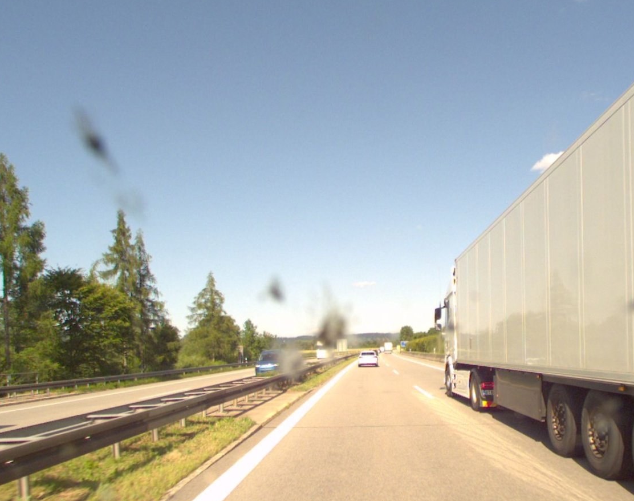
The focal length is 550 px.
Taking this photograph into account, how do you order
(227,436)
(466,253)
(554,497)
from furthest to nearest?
(466,253)
(227,436)
(554,497)

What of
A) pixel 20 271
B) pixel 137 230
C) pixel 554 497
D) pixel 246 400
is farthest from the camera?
pixel 137 230

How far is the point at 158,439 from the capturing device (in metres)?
8.57

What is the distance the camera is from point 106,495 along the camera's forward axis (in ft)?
17.9

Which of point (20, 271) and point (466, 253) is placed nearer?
point (466, 253)

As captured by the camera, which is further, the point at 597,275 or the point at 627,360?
the point at 597,275

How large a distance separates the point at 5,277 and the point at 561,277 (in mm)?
32840

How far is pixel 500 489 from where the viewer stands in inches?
210

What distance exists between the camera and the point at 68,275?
37523 millimetres

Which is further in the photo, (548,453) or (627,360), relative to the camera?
(548,453)

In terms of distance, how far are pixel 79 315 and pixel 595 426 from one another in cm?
3386

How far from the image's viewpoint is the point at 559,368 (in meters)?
6.99

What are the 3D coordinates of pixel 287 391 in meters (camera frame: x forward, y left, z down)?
(18.72, 0.96, 4.83)

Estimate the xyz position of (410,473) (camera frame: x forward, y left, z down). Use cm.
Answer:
(625, -115, 264)

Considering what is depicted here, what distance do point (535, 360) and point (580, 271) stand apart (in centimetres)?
211

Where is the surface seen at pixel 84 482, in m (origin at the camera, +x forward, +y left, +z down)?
(5.96, 2.54, 2.52)

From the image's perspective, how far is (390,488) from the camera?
18.6 feet

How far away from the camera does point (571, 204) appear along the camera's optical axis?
6.82 meters

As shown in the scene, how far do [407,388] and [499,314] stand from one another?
34.8 ft

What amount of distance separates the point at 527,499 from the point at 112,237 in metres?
45.8

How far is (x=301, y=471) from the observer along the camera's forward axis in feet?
21.7

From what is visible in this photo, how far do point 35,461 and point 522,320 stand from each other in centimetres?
705

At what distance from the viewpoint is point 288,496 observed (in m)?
5.47
